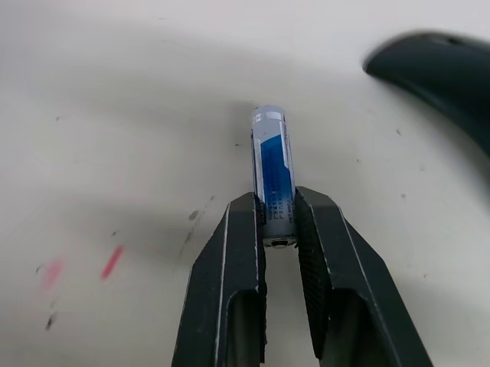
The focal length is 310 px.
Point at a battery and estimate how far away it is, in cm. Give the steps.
Position in the image: (274, 187)
Edges: (253, 177), (293, 174)
Apparent size = sqrt((293 - 253)^2 + (177 - 174)^2) = 40 px
True size: about 1.3 cm
Depth = focal length * true size / apparent size = 310 * 1.3 / 40 = 10.1 cm
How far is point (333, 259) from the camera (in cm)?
6.3
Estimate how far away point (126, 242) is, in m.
0.11
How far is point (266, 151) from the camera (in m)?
0.10
